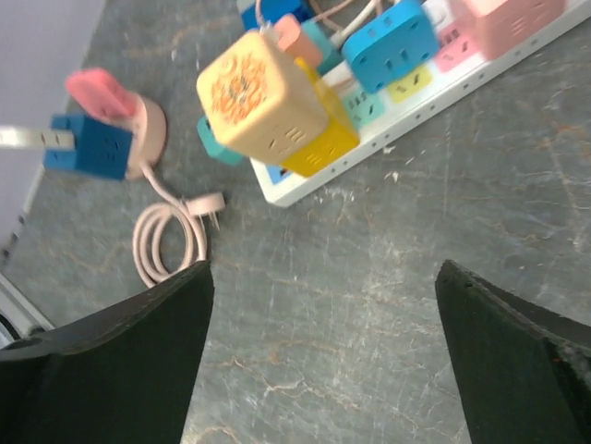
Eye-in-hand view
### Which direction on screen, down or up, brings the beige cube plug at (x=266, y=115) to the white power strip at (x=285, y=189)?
down

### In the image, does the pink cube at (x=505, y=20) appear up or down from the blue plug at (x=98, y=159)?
up

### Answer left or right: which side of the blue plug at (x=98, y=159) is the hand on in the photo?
right

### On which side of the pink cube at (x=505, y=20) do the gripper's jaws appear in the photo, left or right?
left

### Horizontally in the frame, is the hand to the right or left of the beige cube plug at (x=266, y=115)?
right

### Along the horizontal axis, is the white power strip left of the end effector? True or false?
true

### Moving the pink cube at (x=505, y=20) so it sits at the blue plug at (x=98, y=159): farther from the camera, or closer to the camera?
farther

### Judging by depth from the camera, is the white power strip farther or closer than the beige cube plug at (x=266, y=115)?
farther

